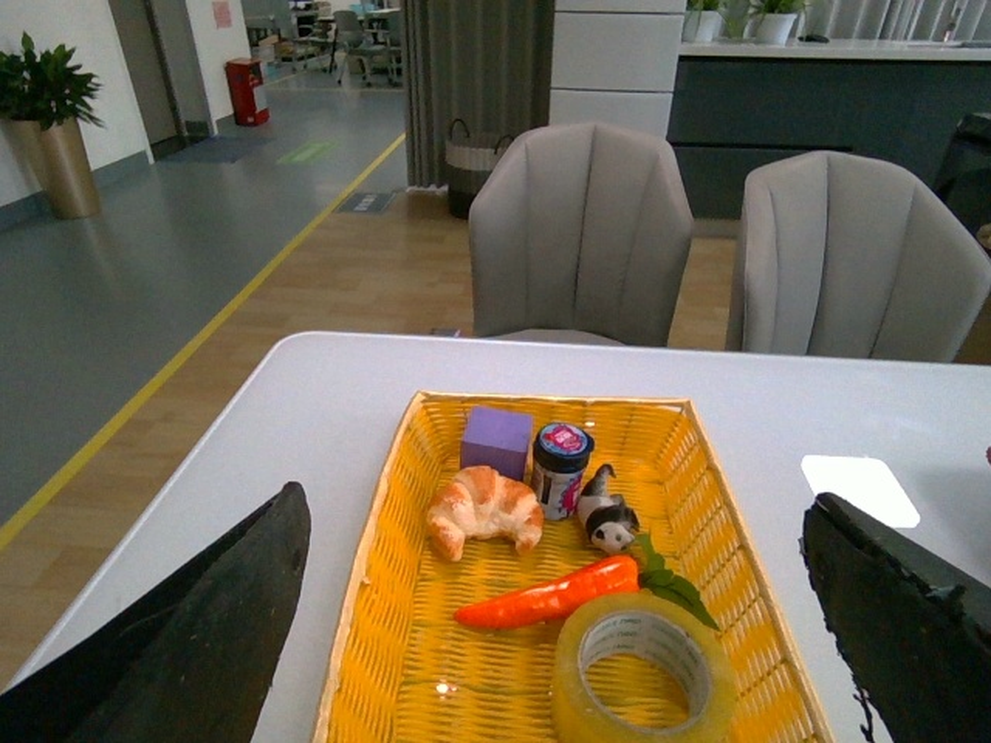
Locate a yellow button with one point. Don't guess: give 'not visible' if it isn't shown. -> not visible
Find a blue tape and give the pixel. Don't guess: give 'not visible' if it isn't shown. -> not visible
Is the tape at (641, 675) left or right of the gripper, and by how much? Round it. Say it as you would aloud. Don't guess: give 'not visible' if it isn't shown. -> right by nine centimetres
